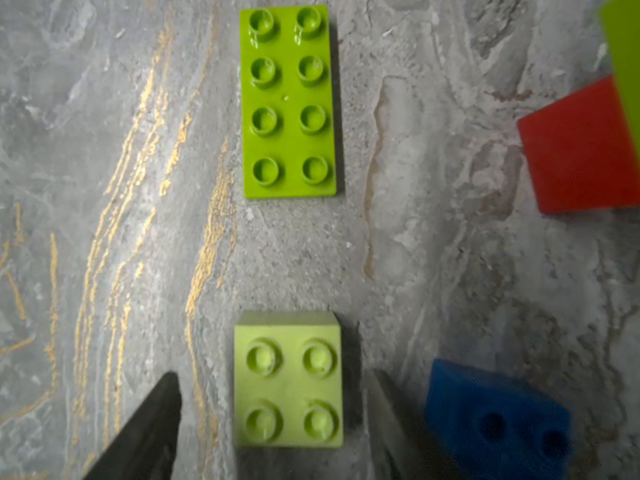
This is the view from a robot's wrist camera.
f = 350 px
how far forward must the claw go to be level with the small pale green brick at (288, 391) 0.6cm
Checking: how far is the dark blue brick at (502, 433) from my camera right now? 9.7cm
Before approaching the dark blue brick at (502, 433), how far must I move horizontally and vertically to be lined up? right by 6.2cm, then down by 1.0cm
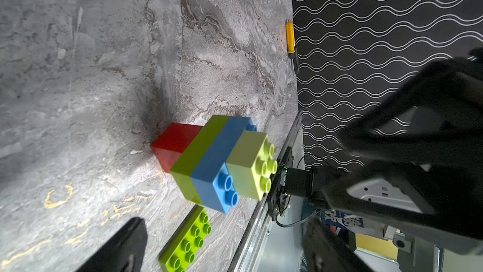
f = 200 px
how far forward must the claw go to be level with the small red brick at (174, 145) 7.6cm
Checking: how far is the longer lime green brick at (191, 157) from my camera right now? 14.5cm
